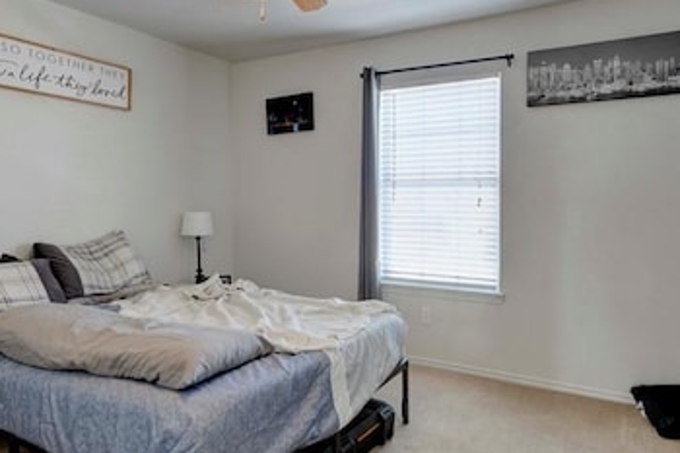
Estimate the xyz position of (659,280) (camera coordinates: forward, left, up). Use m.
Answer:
(3.15, -1.99, -0.33)

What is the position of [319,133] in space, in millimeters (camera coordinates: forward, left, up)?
(4320, 177, 820)

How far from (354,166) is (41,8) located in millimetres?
2474

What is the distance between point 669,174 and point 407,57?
1.97 meters

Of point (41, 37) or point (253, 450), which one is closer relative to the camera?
point (253, 450)

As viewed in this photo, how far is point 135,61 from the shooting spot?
12.6 feet

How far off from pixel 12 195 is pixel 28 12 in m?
1.18

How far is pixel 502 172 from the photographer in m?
3.57

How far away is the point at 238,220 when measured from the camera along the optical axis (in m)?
4.83

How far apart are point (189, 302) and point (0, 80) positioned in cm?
180

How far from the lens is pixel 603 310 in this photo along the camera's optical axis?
131 inches

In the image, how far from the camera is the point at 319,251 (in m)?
4.40

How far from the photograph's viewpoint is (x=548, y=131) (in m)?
3.41

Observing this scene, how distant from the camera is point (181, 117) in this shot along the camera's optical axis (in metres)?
4.29

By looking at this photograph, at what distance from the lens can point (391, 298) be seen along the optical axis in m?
4.09

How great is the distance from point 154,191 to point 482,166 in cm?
261

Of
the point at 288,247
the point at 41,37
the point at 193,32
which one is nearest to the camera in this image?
the point at 41,37

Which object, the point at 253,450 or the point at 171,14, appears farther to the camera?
the point at 171,14

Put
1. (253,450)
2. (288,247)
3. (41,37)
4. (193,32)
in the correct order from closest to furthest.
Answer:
(253,450) → (41,37) → (193,32) → (288,247)

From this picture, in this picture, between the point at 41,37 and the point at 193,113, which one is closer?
the point at 41,37

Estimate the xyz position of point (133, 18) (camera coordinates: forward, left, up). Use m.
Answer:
(3.56, 1.50, 1.52)

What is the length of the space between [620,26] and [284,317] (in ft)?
9.06

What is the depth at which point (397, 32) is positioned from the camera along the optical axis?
3.88 metres
